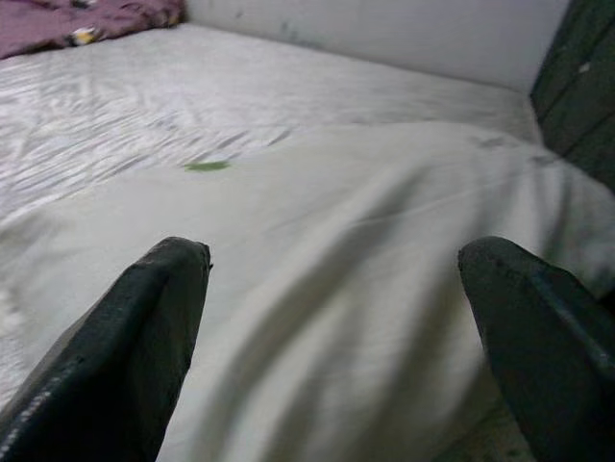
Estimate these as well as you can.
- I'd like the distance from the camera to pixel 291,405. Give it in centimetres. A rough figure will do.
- 17 cm
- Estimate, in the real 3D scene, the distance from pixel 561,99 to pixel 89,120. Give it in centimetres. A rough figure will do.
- 93 cm
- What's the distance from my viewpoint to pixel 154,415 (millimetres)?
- 69 mm
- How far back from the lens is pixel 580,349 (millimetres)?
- 60 mm
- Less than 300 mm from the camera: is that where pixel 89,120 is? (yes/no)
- no
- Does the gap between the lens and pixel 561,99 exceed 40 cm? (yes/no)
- yes
